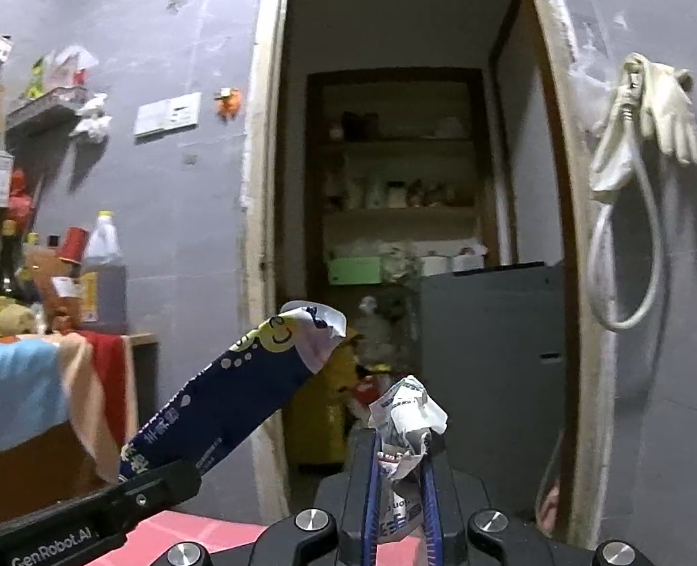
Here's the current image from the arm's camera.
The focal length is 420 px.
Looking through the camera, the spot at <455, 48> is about 192.5 cm away.
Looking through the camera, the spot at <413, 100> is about 214.3 cm away.
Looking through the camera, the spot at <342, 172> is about 213.7 cm away.
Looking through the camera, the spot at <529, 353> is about 112.2 cm away.
